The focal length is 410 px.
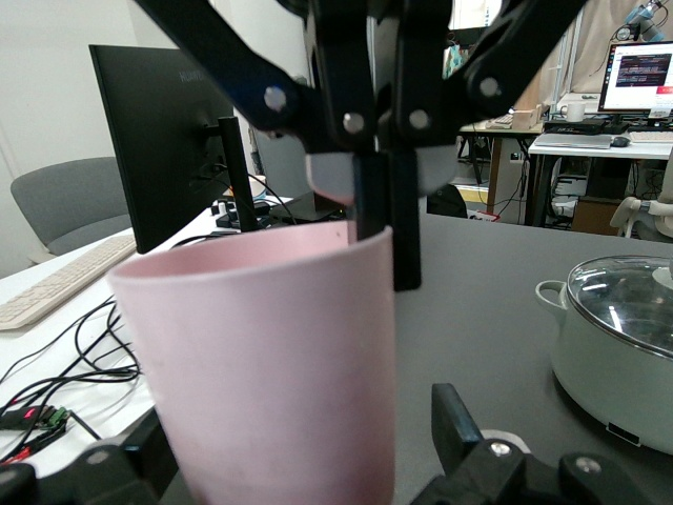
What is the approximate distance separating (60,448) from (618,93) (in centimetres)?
258.4

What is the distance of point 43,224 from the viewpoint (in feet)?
4.941

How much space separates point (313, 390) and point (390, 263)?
3.5cm

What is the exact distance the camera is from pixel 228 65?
0.101 metres

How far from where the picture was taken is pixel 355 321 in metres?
0.090

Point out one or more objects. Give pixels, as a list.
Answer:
- glass lid (635, 302)

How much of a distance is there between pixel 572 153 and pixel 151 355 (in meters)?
2.162

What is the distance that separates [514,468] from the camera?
0.322 feet

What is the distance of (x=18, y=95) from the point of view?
1.812m

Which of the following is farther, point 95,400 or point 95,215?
point 95,215

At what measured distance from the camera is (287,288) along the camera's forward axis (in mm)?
80

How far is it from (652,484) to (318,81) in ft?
1.751

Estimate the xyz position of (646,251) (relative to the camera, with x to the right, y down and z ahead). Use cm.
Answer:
(66.5, -1.0, 87.6)

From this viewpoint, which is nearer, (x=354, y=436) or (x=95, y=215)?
(x=354, y=436)

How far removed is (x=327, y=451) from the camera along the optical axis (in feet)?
0.308

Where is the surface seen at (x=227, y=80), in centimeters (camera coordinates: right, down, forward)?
(-2.8, -4.4, 10.2)

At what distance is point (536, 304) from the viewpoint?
2.390 feet

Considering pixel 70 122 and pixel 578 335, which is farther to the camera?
pixel 70 122
